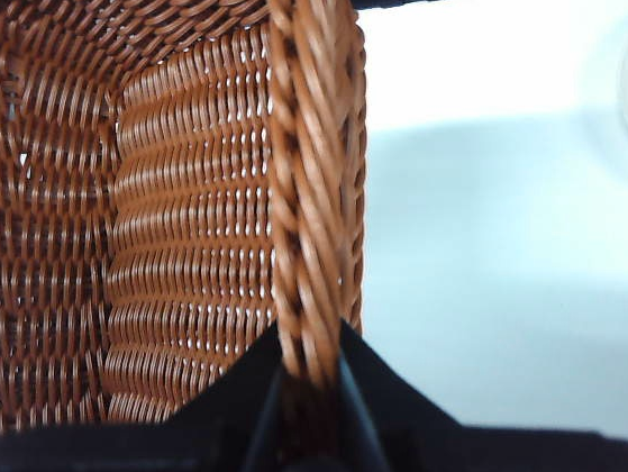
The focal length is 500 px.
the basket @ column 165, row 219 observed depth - 9.0 in.
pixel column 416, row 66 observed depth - 18.0 in.
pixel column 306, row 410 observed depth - 4.1 in.
